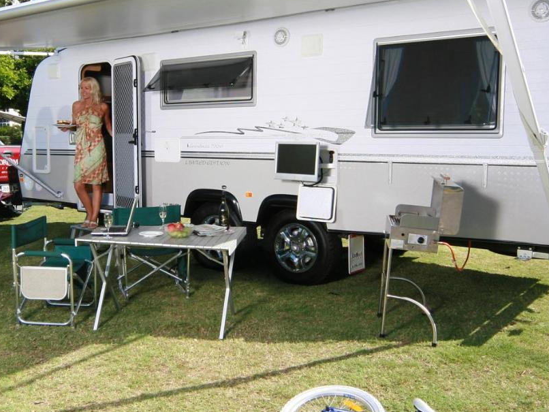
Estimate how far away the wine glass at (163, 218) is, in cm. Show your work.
Edges: (163, 204), (163, 232)
True size ≈ 23.5 cm
Size in pixels = 232 − 204 = 28 px
Focal length ≈ 650 px
Depth = focal length × true size ÷ size in pixels = 650 × 23.5 ÷ 28 = 545.5 cm
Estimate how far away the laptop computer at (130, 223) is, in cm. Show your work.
Edges: (136, 196), (113, 236)
True size ≈ 35.2 cm
Size in pixels = √((136 − 113)² + (236 − 196)²) = 46 px
Depth = focal length × true size ÷ size in pixels = 650 × 35.2 ÷ 46 = 497.4 cm
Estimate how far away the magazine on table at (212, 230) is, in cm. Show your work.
Edges: (192, 230), (228, 230)
True size ≈ 28.1 cm
Size in pixels = 228 − 192 = 36 px
Depth = focal length × true size ÷ size in pixels = 650 × 28.1 ÷ 36 = 507.4 cm
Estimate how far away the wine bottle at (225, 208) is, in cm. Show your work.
Edges: (225, 185), (224, 226)
True size ≈ 35.2 cm
Size in pixels = √((225 − 224)² + (226 − 185)²) = 41 px
Depth = focal length × true size ÷ size in pixels = 650 × 35.2 ÷ 41 = 558.0 cm
